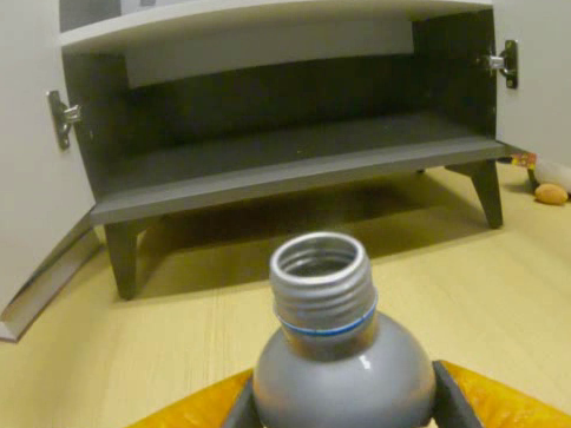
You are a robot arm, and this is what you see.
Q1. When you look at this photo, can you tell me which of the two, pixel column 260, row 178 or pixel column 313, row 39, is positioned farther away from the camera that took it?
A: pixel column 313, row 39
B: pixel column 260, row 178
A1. A

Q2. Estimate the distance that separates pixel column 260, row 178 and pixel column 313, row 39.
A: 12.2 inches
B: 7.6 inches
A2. A

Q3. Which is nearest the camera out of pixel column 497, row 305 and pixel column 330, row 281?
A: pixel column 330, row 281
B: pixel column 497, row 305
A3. A

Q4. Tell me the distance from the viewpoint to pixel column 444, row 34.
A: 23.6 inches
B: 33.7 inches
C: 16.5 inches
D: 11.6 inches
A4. C

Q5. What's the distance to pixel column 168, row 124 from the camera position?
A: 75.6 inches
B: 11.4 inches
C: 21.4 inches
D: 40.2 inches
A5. C

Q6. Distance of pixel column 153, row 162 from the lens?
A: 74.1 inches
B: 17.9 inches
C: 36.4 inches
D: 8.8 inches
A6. B

